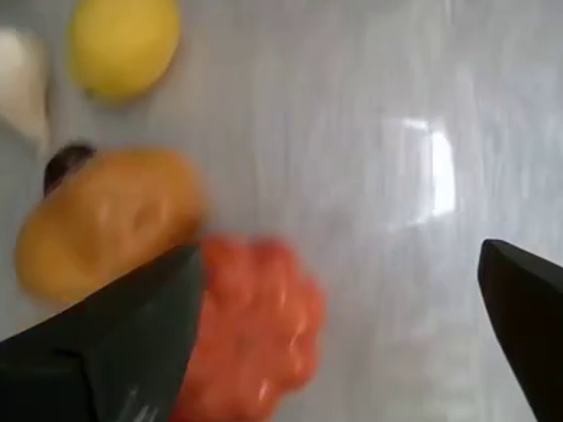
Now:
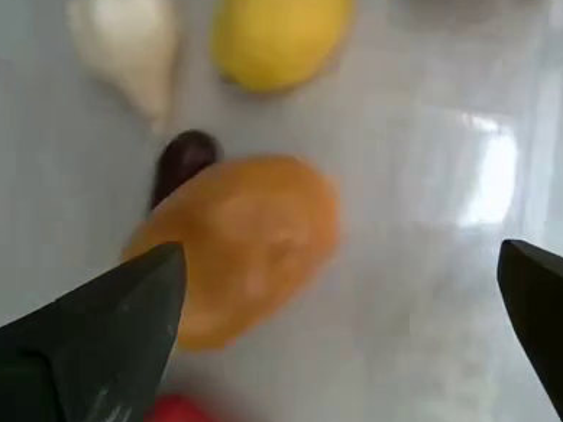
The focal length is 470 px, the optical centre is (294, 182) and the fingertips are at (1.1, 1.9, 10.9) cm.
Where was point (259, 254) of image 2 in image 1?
[126, 227]
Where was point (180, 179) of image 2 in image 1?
[58, 183]
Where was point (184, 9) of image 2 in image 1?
[48, 44]
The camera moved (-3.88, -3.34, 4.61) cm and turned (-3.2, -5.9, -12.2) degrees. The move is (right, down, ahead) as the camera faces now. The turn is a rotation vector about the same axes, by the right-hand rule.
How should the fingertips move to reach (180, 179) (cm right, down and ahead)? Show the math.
Same point in image 1: (58, 183)
Lens distortion: small
Without the rotation = (58, 183) rotated by (3.2, 5.9, 12.2) degrees = (122, 114)
Parallax in y = 114 - 179 = -65 px
Pixels from centre = 114 - 182 = -68 px
Depth = (focal length * move down - pixels from centre * move ahead) / parallax = (470 * (-3.34) - (-68) * 4.61) / (-65) = (-1569.8 - (-313.48)) / (-65) = -1256.32 / (-65) = 19.3 cm
Right of the camera = (x - centre x) * depth / focal length = (180 - 294) * 19.3 / 470 = -4.7 cm
Down from the camera = (y - centre y) * depth / focal length = (179 - 182) * 19.3 / 470 = -0.1 cm
Offset = (right, down, depth) - fingertips = (-4.7, -0.1, 19.3) - (1.1, 1.9, 10.9) = (-5.8, -2.0, 8.4) cm
Between the fingers? no
